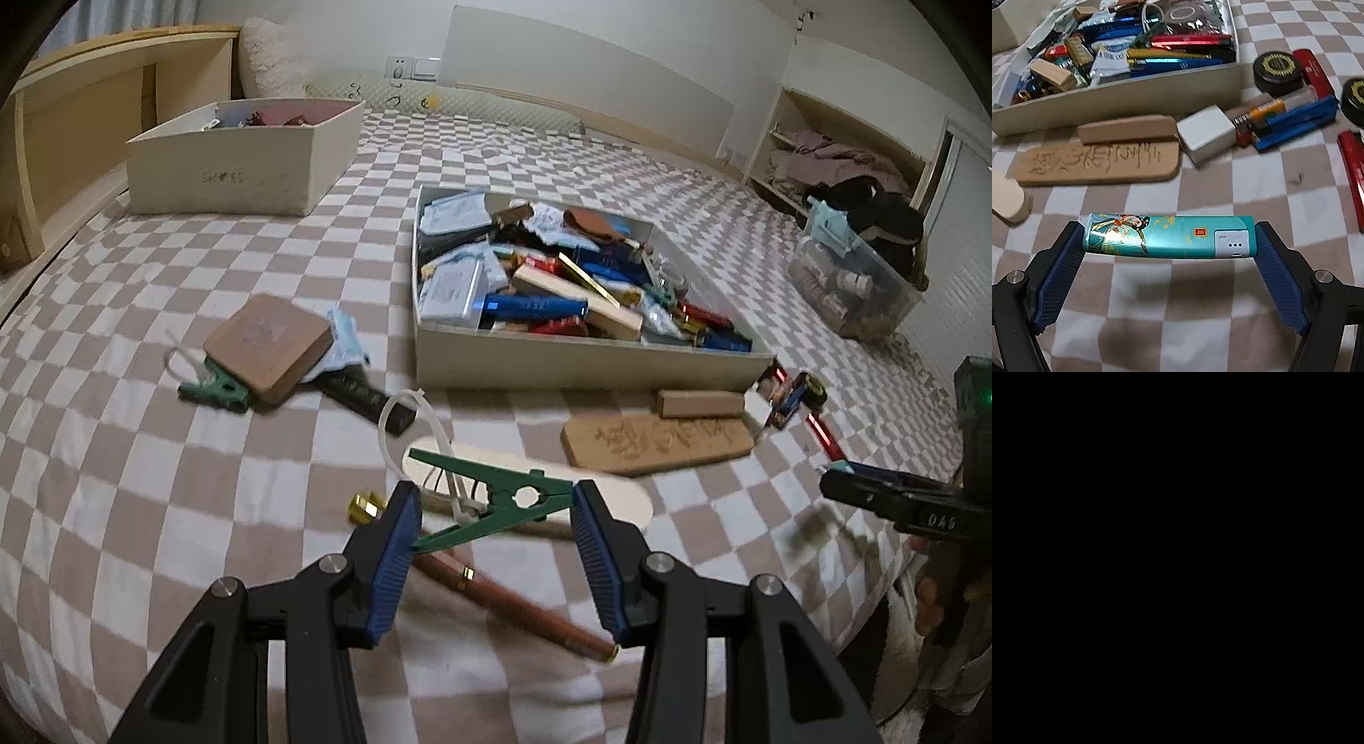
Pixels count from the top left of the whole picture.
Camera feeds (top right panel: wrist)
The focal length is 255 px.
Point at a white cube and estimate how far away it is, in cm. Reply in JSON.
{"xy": [1208, 138], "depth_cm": 18.6}
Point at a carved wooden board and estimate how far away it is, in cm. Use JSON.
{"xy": [1101, 165], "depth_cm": 20.8}
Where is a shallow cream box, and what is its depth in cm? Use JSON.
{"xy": [1125, 105], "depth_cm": 22.3}
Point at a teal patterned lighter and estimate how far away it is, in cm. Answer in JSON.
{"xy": [1169, 236], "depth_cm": 10.3}
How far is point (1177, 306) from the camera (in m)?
0.134
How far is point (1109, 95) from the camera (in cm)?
21.2
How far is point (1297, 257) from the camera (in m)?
0.078
